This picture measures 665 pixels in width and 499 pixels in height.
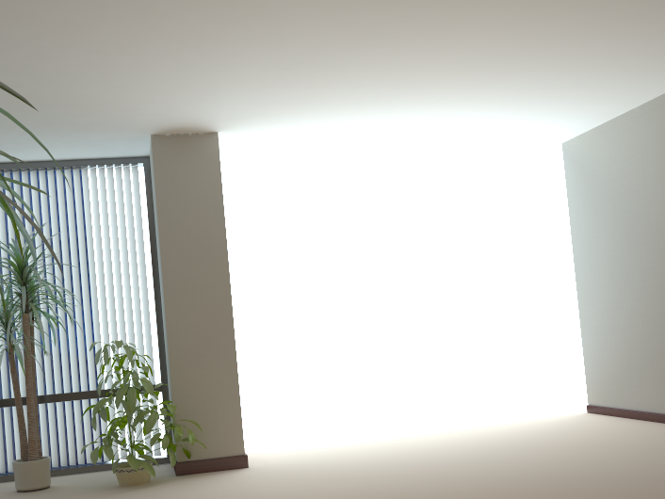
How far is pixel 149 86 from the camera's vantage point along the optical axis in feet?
20.0

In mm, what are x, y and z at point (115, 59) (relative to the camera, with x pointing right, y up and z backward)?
(-1427, 1242, -5488)

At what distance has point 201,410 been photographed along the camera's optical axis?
726 centimetres

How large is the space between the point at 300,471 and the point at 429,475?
1.23 metres

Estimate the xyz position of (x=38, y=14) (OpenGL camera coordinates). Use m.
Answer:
(-1.64, 1.31, -4.66)

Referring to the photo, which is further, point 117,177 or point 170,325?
point 117,177

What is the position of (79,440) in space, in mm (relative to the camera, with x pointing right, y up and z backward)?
(-2460, -1854, -7889)

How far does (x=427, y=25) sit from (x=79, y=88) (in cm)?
250

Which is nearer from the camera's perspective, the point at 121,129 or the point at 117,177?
the point at 121,129

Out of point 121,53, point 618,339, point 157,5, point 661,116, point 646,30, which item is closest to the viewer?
point 157,5

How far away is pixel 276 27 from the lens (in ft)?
17.1

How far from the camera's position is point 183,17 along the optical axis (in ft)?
16.1

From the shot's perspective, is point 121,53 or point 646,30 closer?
point 121,53

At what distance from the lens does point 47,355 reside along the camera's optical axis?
26.0ft

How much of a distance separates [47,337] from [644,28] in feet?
19.1

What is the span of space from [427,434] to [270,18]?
4994mm

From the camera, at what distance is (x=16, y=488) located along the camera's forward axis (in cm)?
694

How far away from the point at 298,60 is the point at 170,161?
2.06 meters

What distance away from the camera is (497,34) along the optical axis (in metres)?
5.76

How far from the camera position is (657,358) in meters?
8.04

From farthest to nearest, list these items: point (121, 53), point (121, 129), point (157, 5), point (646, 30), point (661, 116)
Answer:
1. point (661, 116)
2. point (121, 129)
3. point (646, 30)
4. point (121, 53)
5. point (157, 5)

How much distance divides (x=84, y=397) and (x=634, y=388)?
547cm

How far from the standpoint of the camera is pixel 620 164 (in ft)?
27.9
